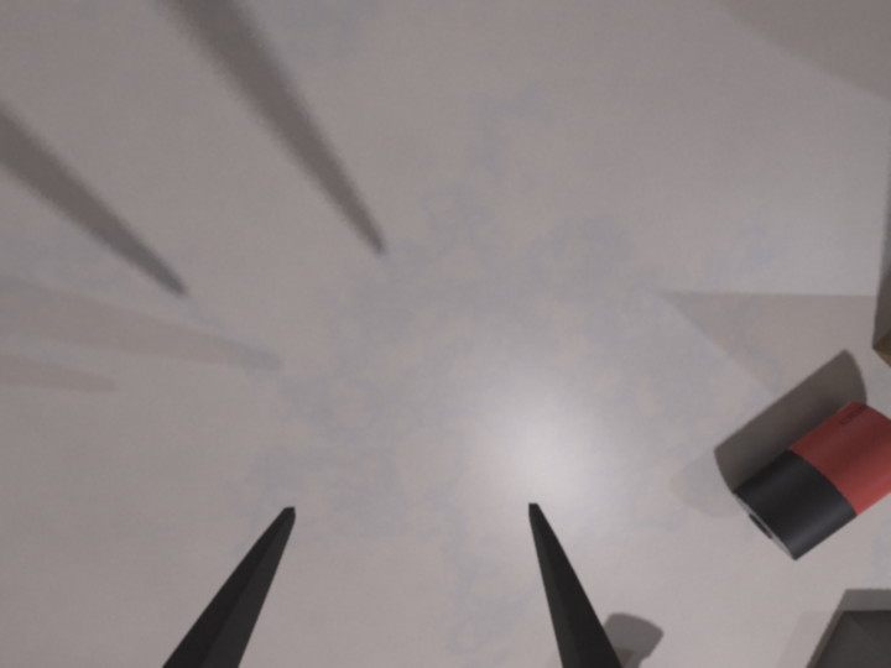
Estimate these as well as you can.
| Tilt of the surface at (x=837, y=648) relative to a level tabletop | 90 degrees |
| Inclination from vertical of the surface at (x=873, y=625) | 0 degrees |
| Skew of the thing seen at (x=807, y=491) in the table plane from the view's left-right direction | 40 degrees |
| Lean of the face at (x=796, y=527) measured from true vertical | 62 degrees |
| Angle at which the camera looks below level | 67 degrees |
